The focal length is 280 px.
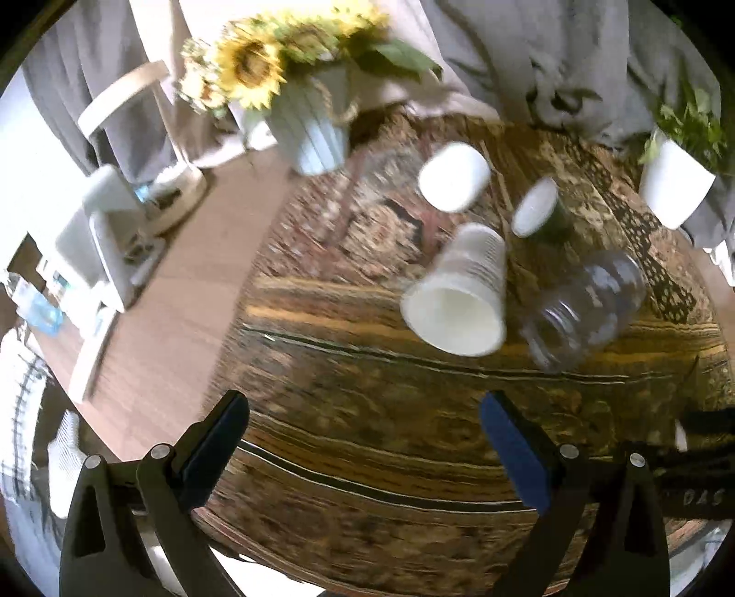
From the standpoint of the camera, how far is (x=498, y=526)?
138 millimetres

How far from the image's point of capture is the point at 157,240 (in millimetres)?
377

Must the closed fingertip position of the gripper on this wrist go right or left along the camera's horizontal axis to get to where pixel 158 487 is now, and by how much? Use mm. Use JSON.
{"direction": "left", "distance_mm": 53}

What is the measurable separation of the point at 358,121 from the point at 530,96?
0.310 meters

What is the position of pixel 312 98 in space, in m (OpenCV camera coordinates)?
(-0.064, -0.265, 0.274)

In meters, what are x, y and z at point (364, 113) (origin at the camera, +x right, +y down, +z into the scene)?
(0.000, -0.353, 0.412)

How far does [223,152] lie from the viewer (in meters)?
0.502

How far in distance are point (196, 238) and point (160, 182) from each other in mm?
212

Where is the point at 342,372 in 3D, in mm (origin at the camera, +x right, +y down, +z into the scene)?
(-17, 48, 220)

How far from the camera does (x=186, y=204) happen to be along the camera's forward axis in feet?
1.319

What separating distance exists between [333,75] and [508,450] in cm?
39.4

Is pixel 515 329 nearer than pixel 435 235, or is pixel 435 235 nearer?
pixel 515 329

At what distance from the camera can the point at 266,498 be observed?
0.172 metres

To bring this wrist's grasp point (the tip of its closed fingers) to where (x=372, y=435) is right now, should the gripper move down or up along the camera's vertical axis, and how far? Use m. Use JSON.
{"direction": "down", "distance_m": 0.055}

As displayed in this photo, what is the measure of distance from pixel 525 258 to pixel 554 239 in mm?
43

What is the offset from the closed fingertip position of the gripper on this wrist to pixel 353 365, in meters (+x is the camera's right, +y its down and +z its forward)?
(-0.008, 0.008, 0.092)

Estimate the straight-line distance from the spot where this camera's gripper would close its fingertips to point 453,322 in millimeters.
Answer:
88

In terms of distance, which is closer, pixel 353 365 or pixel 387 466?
pixel 387 466

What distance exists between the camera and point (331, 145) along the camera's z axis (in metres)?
0.355

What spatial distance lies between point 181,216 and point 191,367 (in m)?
0.312

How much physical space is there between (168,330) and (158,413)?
0.330 feet

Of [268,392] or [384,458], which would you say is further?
[268,392]

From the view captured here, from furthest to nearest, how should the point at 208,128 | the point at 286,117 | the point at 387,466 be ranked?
1. the point at 208,128
2. the point at 286,117
3. the point at 387,466

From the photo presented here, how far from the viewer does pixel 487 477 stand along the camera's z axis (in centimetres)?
16.0

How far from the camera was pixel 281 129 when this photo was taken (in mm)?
319

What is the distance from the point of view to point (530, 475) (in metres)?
0.063

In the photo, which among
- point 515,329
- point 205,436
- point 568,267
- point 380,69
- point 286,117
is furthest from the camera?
point 380,69
